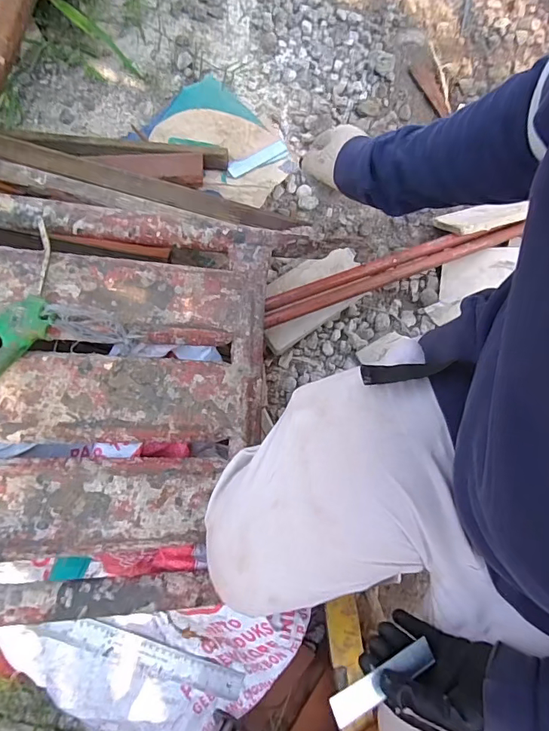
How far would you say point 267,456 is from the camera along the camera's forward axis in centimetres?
44.3

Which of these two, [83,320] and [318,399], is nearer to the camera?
[318,399]

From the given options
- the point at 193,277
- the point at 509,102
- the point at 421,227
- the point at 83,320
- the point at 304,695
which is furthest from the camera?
the point at 421,227

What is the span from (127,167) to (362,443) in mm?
611

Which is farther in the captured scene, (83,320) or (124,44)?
(124,44)

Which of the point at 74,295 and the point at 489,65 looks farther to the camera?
the point at 489,65

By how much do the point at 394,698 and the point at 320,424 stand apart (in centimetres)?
24.9

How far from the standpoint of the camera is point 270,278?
77.7cm

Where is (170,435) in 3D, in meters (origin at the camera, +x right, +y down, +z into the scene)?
(-0.126, 0.085, 0.539)

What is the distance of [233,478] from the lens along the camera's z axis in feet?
1.55

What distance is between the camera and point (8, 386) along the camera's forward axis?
50.1cm

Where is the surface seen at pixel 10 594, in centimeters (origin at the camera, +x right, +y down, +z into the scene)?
(-27.9, 24.2, 46.7)

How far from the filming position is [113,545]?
1.627 feet

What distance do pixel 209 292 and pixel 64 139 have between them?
0.46 m

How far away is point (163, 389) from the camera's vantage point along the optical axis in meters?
0.54

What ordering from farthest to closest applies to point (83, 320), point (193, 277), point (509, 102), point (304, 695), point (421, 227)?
point (421, 227) > point (304, 695) > point (193, 277) > point (83, 320) > point (509, 102)

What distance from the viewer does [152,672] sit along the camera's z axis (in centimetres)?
60.5

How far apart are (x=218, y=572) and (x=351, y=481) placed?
15.8cm

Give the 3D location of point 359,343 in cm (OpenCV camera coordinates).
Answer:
(14.8, -3.9, 77.2)

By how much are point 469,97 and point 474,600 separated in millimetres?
856

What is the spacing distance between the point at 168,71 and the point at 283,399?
656 millimetres

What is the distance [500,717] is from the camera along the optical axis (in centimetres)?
36.3

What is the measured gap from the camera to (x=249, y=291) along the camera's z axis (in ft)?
1.93
